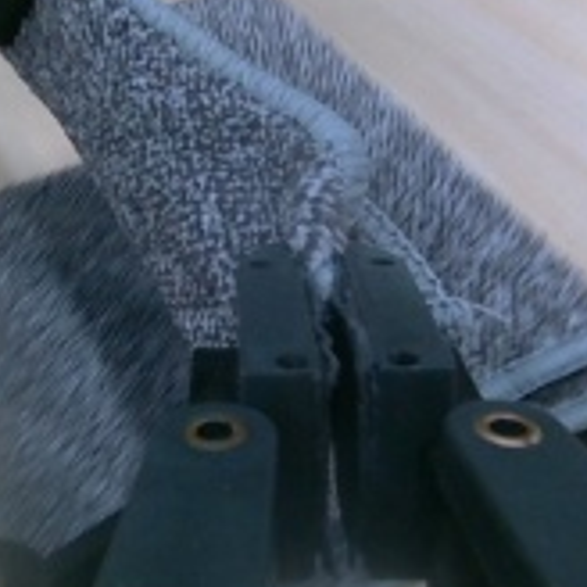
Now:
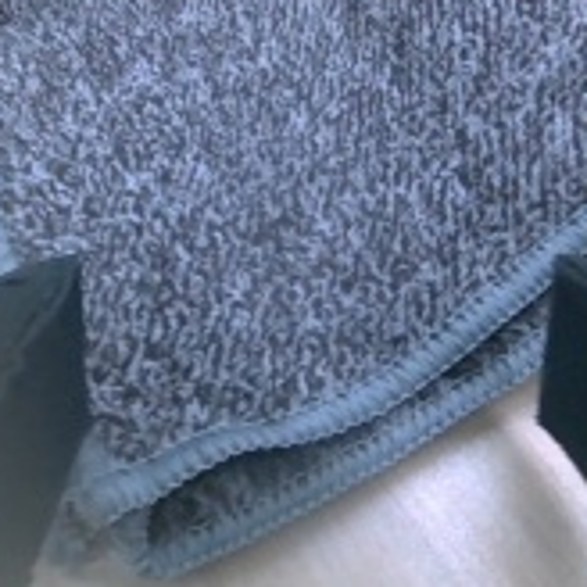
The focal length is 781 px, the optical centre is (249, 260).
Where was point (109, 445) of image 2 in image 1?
out of view
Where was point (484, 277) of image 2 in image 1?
hidden
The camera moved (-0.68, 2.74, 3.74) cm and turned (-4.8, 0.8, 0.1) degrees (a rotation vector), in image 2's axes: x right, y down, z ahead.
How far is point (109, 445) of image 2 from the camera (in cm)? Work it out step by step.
Match in image 1: out of view, so can't triangulate
Depth ~ 9.0 cm
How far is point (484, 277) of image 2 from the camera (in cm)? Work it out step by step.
Match in image 1: hidden, so can't triangulate
Depth ~ 11.8 cm
